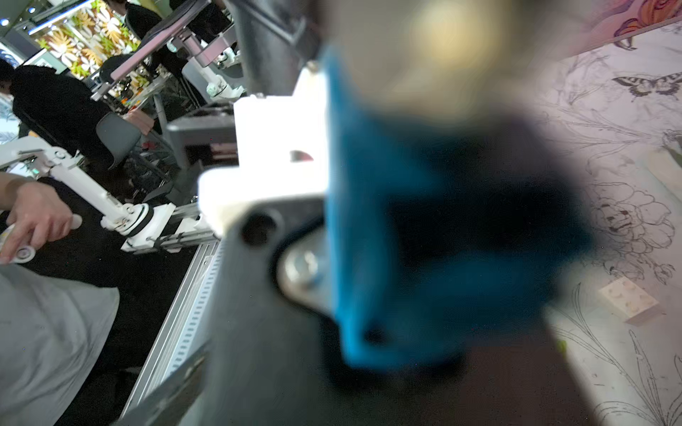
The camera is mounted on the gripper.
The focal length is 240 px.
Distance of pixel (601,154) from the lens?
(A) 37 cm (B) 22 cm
A
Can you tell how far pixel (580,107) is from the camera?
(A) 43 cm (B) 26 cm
A
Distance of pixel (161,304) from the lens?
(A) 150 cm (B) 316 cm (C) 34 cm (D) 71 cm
D
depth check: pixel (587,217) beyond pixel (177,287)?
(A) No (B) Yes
A
